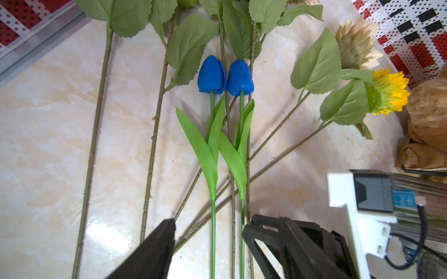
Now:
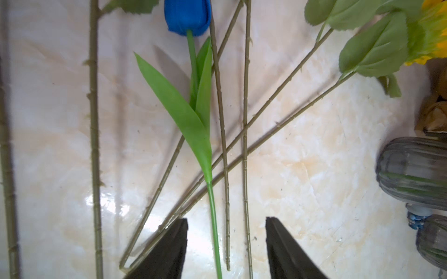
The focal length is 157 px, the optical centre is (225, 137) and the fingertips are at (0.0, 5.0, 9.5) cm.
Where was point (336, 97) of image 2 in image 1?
[320, 139]
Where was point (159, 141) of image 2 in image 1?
[186, 168]
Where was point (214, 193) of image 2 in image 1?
[223, 212]
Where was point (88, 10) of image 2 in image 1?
[158, 89]
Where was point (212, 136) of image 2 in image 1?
[222, 165]
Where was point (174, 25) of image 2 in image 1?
[202, 89]
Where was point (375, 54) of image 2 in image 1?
[346, 108]
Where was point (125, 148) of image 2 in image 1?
[163, 173]
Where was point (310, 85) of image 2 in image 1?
[298, 129]
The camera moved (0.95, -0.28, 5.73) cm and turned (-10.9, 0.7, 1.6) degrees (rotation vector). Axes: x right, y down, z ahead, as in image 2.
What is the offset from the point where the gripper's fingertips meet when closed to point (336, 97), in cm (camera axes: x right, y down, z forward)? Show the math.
In image 1: (320, 139)
Lens distortion: small
Without the rotation = (320, 139) rotated by (10.9, -0.7, -1.6) degrees = (319, 106)
Disparity in x = 319 - 336 = -17 px
Pixels from centre = 319 - 225 = 94 px
Depth = (focal length × move right - pixels from centre × move ahead) / disparity = (157 × 0.95 - 94 × 5.73) / (-17) = (149.15 - 538.62) / (-17) = -389.47 / (-17) = 22.9 cm
Right of the camera ≈ 16.1 cm
Down from the camera ≈ -5.5 cm
From the fingertips = (right, down, depth) - fingertips = (16.1, -5.5, 22.9) - (0.0, 5.0, 9.5) = (16.1, -10.5, 13.4) cm
Between the fingers? no
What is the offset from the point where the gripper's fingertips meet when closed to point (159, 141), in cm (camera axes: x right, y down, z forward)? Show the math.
In image 1: (186, 168)
Lens distortion: small
Without the rotation = (186, 168) rotated by (10.9, -0.7, -1.6) degrees = (185, 139)
Disparity in x = 185 - 159 = 26 px
Pixels from centre = 185 - 225 = -40 px
Depth = (focal length × move right - pixels from centre × move ahead) / disparity = (157 × 0.95 - (-40) × 5.73) / 26 = (149.15 - (-229.2)) / 26 = 378.35 / 26 = 14.6 cm
Right of the camera = (x - centre x) × depth / focal length = (159 - 225) × 14.6 / 157 = -6.1 cm
Down from the camera = (y - centre y) × depth / focal length = (141 - 137) × 14.6 / 157 = 0.4 cm
From the fingertips = (right, down, depth) - fingertips = (-6.1, 0.4, 14.6) - (0.0, 5.0, 9.5) = (-6.1, -4.6, 5.1) cm
Between the fingers? no
